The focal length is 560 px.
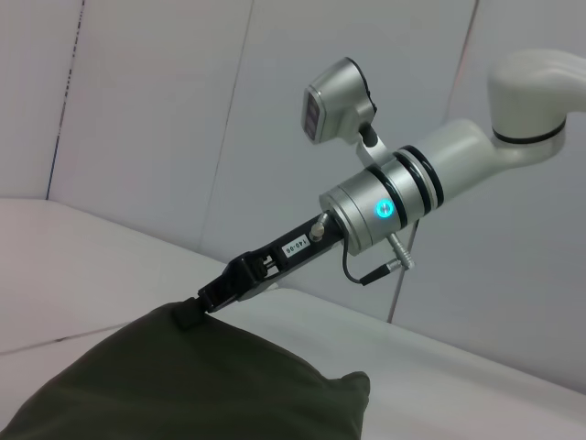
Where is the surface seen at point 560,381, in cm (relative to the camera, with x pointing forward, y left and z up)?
(73.9, -35.9, -20.8)

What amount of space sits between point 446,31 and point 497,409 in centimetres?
50.0

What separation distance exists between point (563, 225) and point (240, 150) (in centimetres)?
49.2

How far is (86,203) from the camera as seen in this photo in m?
1.069

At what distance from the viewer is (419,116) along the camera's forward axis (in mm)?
800

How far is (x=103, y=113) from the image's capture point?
104.0 centimetres

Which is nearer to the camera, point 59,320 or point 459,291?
point 59,320

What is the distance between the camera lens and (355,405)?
0.493 metres

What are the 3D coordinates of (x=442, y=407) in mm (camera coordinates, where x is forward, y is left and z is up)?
(556, -154, -182)

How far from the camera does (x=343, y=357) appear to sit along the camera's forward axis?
0.634 meters

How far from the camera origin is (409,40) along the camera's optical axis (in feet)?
2.633

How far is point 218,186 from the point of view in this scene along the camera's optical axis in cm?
94.5

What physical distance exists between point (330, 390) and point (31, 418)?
0.823ft

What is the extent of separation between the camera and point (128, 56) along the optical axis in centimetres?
100.9

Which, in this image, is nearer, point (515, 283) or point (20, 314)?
point (20, 314)

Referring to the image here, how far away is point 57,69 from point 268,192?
0.484 meters

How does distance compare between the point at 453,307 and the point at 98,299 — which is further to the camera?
the point at 453,307

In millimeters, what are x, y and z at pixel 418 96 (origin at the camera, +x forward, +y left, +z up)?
(800, -189, 181)

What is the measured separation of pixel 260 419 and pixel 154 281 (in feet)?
1.201

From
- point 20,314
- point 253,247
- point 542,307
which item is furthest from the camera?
point 253,247

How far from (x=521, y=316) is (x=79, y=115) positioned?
33.03 inches

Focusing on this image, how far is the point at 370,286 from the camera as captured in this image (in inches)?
33.09

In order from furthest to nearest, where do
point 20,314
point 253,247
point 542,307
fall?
point 253,247
point 542,307
point 20,314
